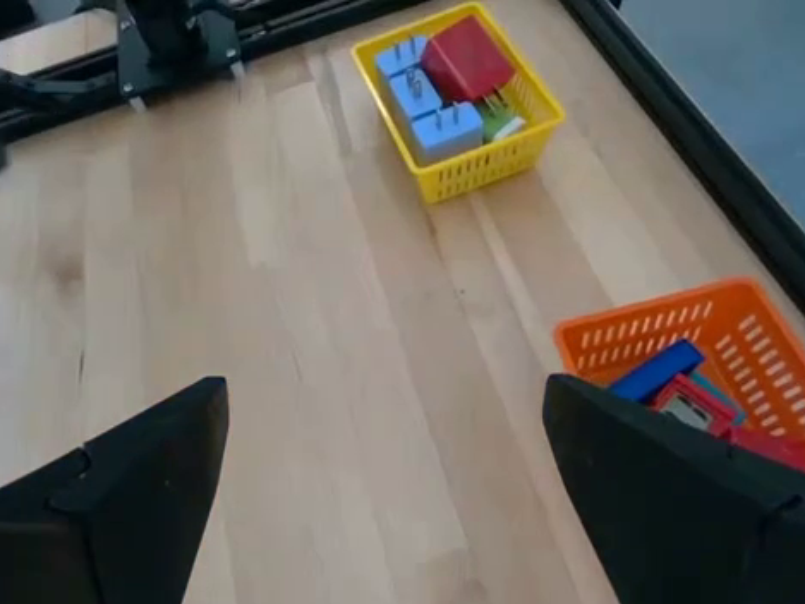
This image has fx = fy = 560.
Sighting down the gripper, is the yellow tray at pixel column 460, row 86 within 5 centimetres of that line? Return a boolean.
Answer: False
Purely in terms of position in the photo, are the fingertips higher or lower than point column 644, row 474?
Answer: Higher
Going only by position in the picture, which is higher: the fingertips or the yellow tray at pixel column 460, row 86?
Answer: The yellow tray at pixel column 460, row 86
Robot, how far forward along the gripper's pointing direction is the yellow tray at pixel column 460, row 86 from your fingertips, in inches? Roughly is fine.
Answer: 13 inches
